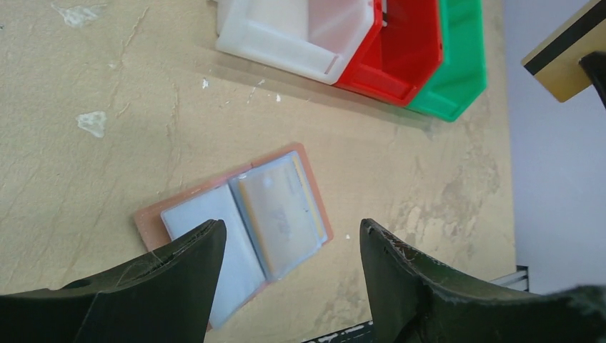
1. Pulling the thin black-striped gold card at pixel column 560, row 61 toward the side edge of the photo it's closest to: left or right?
right
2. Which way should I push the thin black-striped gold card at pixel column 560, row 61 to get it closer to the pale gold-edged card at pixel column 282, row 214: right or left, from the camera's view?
left
